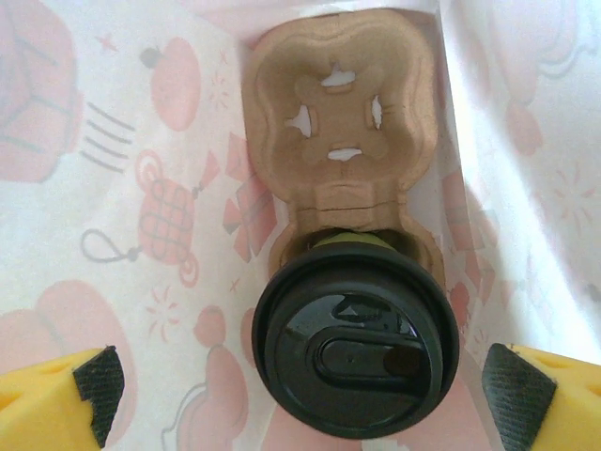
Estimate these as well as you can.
[request] I want to know how far point (x=392, y=313) is from the takeout coffee seen at (x=356, y=352). (Unit: centimeters)
[reply] 2.3
[request] Checking: how far is the takeout coffee seen at (x=356, y=352) from my camera right now, in centimeters?
[reply] 14.8
[request] Tell me the distance from the viewpoint to point (x=293, y=407). (Unit: centimeters)
[reply] 15.7
[request] Estimate the distance that separates point (x=408, y=362) and point (x=95, y=355). (Unit: centimeters)
[reply] 11.2
[request] How far off is point (x=359, y=301) from whoever took this picture, in centimeters?
[reply] 14.1
[request] Which one is farther, camera-wise: point (x=492, y=394) or point (x=408, y=362)?
[reply] point (x=408, y=362)
[request] Distance between point (x=359, y=301) and point (x=350, y=285) please
(Unit: centimeters)
[reply] 0.7
[request] Looking at this photo, what's the depth of point (x=350, y=285), in centimeters?
[reply] 14.1
